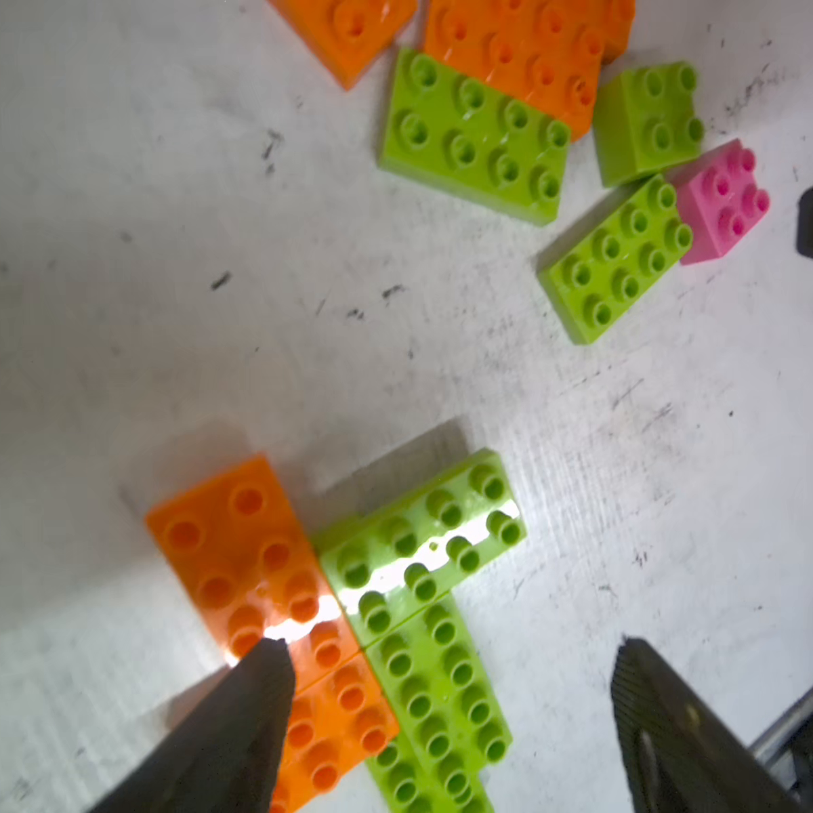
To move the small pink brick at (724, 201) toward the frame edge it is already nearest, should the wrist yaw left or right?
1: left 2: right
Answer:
1: left
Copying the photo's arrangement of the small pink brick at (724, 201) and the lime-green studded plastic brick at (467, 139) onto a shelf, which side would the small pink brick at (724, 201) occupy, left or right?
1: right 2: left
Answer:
1: right
